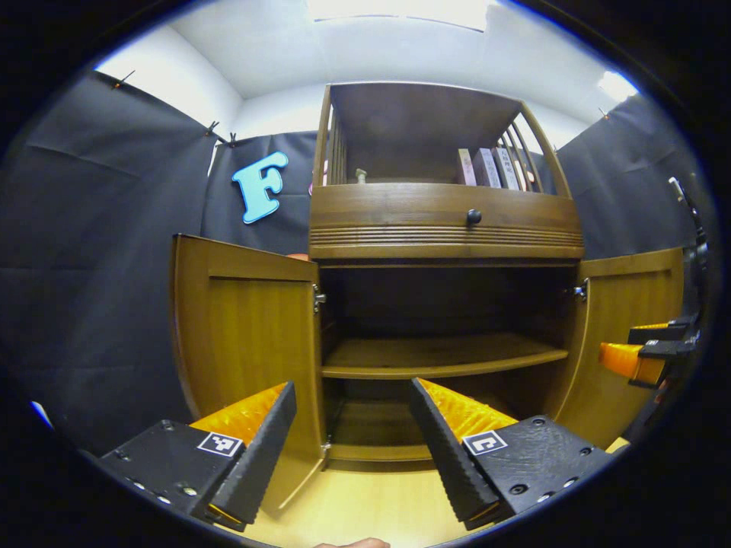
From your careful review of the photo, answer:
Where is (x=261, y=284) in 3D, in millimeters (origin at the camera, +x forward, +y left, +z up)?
(233, 106, -12)

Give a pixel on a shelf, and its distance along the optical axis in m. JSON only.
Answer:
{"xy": [442, 354], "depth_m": 0.460}

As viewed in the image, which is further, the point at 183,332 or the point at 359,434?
the point at 359,434

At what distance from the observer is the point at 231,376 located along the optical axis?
171 millimetres

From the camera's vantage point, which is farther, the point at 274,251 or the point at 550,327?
the point at 274,251

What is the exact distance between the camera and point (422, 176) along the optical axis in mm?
757

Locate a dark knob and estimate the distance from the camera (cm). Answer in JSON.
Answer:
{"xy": [473, 217], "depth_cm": 35.7}

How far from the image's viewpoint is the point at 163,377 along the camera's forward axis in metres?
0.53

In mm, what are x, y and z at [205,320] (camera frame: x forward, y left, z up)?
(148, 117, -38)

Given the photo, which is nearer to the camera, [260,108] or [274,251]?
[274,251]

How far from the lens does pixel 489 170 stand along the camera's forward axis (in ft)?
1.90

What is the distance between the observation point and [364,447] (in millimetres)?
433

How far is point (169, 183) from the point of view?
599 millimetres

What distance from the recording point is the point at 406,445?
0.43 m

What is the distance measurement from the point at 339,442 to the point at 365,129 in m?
1.02

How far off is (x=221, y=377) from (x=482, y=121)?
2.989 feet

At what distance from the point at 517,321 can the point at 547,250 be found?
322mm

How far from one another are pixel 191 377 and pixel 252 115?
6.523 feet

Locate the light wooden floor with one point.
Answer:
(362,503)

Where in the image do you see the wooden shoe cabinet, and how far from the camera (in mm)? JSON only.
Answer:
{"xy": [445, 228], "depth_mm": 369}

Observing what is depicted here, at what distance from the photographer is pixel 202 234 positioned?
78.2 centimetres
